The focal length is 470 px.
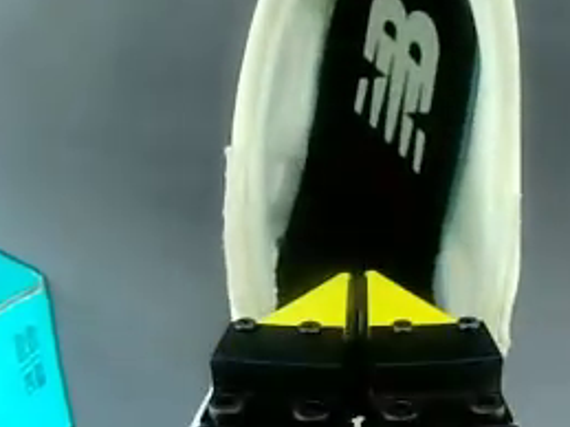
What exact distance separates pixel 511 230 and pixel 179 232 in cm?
16.5

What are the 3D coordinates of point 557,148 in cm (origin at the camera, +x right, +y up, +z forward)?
(12.1, 2.4, 18.1)

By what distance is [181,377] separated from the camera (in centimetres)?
25.8

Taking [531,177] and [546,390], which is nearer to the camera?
[531,177]

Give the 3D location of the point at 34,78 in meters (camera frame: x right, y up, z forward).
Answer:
(-0.147, 0.067, 0.232)

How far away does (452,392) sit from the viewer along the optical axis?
77mm

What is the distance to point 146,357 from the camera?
260 millimetres

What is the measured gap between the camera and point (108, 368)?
0.27 metres

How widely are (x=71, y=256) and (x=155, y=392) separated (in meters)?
0.09

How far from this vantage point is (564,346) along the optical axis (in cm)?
20.6

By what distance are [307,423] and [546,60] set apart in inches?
7.03

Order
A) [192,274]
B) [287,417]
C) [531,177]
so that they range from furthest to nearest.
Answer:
[192,274], [531,177], [287,417]

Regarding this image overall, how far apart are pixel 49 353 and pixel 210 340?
11.8 cm

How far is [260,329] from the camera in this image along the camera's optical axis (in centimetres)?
9.5

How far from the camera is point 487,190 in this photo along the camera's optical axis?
0.11 m

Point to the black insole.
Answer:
(381,111)

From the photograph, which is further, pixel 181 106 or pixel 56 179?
pixel 56 179

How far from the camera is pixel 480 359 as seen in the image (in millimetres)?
78
